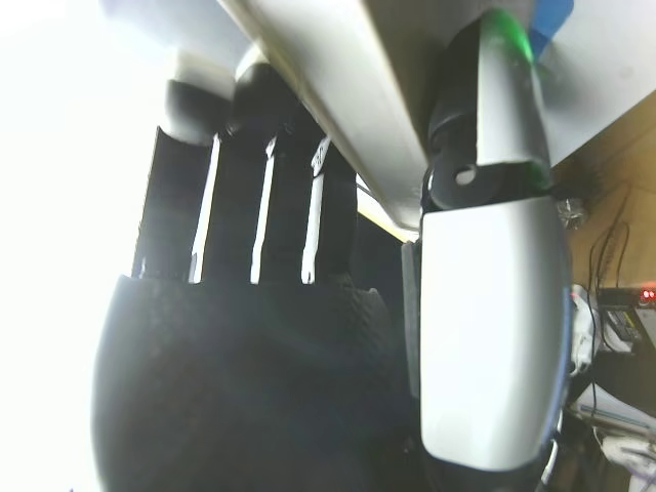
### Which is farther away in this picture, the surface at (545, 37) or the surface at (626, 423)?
surface at (626, 423)

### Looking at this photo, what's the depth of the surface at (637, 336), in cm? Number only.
73.1

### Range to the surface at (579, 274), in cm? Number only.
82.4

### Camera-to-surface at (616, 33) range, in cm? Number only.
37.0

